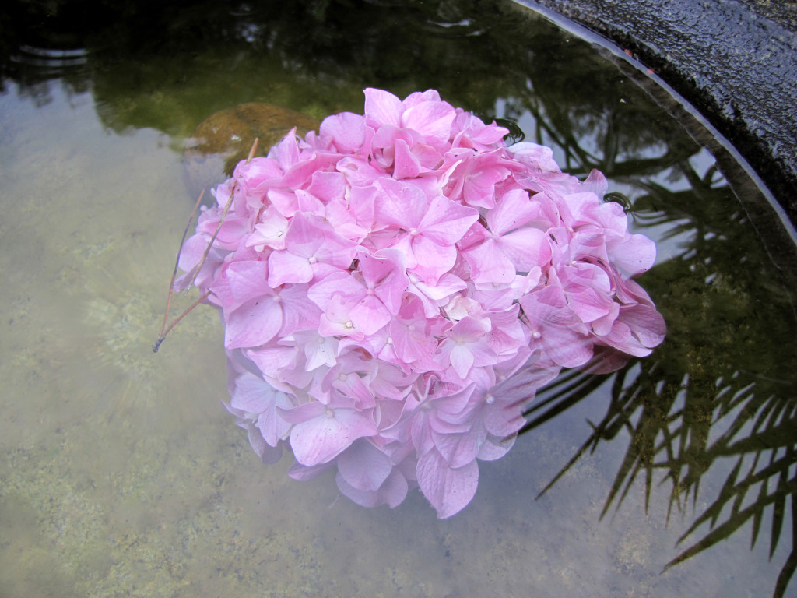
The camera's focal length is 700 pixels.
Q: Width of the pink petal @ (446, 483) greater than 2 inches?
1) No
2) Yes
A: 1
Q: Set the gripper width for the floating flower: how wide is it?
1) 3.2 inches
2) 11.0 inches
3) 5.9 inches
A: 3
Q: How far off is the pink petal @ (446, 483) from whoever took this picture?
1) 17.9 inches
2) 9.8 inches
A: 2
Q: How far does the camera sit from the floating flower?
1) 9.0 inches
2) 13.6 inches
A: 1
